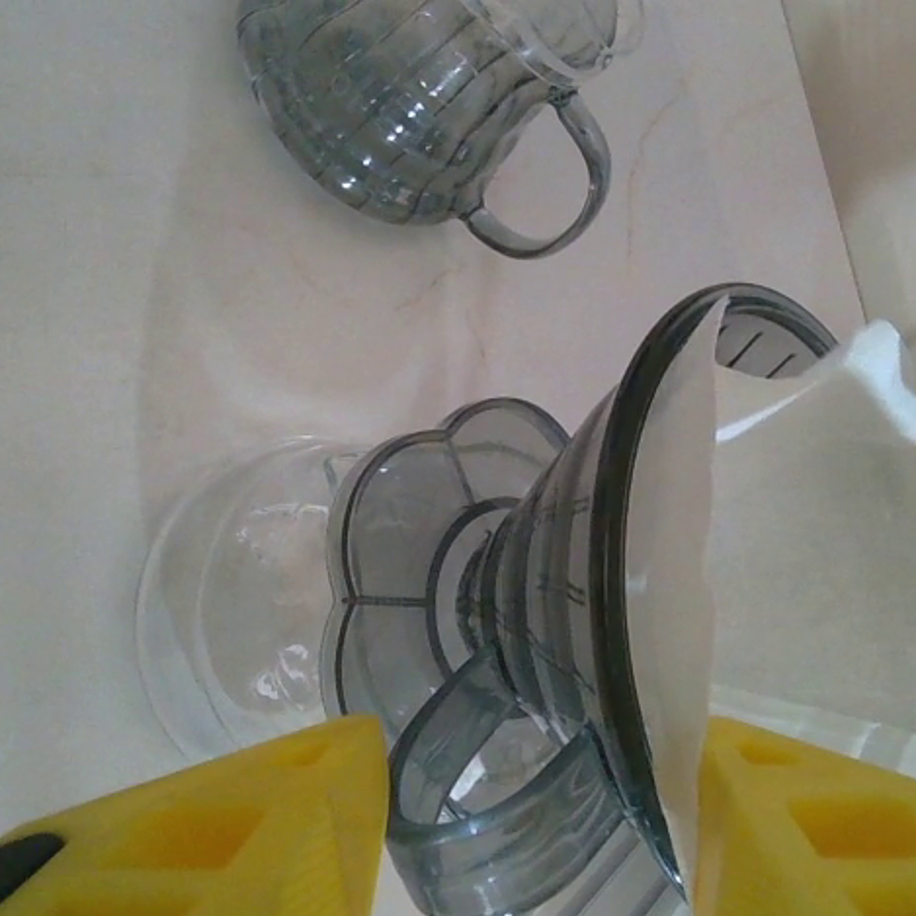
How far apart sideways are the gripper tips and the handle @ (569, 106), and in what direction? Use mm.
Right 13 mm.
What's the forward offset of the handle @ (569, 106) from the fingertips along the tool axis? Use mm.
Approx. 205 mm.
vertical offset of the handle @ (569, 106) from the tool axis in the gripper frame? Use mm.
Up 70 mm.
